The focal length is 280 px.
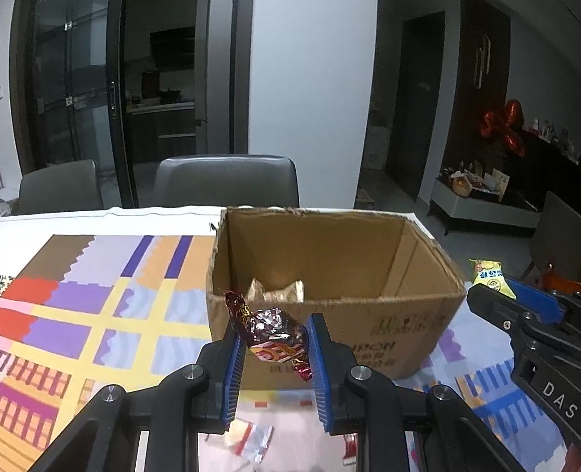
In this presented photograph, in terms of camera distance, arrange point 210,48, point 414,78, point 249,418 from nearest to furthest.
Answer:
point 249,418, point 210,48, point 414,78

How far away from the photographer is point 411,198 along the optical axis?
2.771 metres

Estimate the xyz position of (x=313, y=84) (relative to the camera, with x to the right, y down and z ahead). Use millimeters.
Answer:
(114, -710, 1160)

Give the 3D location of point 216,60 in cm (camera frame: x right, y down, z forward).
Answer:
(-36.4, -91.1, 118.3)

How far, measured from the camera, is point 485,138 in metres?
1.953

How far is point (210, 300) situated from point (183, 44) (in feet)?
11.511

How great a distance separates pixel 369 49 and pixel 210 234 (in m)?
1.177

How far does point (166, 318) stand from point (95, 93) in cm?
151.5

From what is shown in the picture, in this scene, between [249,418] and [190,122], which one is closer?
[249,418]

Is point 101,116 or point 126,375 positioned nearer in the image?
point 126,375

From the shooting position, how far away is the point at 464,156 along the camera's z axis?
2.104 m

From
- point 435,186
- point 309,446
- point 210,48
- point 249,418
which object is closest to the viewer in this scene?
point 309,446

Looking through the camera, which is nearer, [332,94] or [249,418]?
[249,418]

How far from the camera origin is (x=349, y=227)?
329 mm

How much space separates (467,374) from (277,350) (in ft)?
1.111

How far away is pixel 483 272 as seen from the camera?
144mm

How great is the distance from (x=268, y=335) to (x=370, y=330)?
142 millimetres

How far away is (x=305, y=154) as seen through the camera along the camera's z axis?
134.8cm

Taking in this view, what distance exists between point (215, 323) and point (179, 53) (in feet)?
11.764

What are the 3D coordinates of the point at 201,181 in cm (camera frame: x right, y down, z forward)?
(-22.0, -13.7, 65.7)

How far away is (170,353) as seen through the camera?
29.8cm

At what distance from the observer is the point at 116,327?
315mm

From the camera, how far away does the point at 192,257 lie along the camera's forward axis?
1.548 ft
